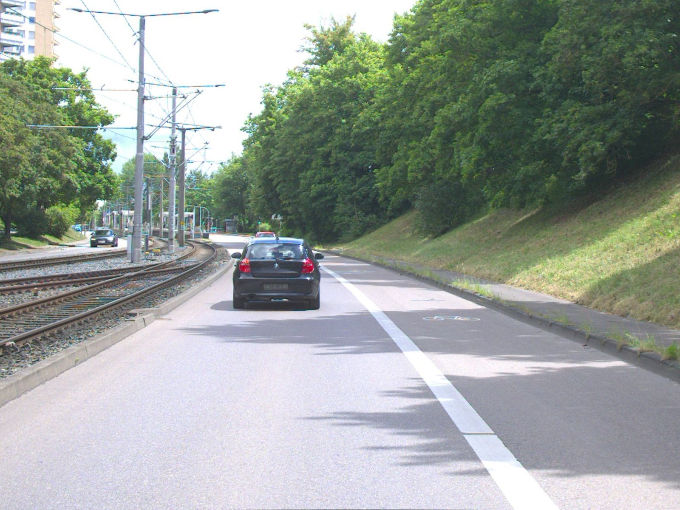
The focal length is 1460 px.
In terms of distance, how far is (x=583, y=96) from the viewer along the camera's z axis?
5004cm

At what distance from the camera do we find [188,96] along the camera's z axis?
2505 inches

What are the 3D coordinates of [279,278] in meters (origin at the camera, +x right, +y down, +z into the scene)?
(-1.13, 0.44, 27.52)

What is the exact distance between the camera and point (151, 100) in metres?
62.8

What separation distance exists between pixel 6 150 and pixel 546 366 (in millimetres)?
65241

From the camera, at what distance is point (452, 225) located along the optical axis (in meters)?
73.2

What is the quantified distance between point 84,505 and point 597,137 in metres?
37.6

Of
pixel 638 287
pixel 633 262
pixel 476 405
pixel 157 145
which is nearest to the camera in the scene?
pixel 476 405

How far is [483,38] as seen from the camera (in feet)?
172

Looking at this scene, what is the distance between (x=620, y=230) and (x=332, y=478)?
1238 inches

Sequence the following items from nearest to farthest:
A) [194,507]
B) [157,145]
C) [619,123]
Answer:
1. [194,507]
2. [619,123]
3. [157,145]

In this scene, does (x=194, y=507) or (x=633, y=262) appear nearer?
(x=194, y=507)

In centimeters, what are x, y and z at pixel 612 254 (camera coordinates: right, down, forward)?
(634, -2, 3380)

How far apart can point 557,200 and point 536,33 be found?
362 inches

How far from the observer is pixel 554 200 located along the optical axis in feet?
193

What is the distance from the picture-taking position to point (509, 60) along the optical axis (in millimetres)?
53268

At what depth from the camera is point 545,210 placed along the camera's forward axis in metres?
59.1

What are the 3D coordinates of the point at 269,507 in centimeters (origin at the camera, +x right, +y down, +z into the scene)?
(-39, 139, 808)

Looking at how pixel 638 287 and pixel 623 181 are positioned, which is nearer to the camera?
pixel 638 287

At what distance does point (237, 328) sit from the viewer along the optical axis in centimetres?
2306

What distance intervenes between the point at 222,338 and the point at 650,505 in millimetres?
13110

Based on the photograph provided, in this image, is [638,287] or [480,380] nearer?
[480,380]

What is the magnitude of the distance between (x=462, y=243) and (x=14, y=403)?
5187 cm
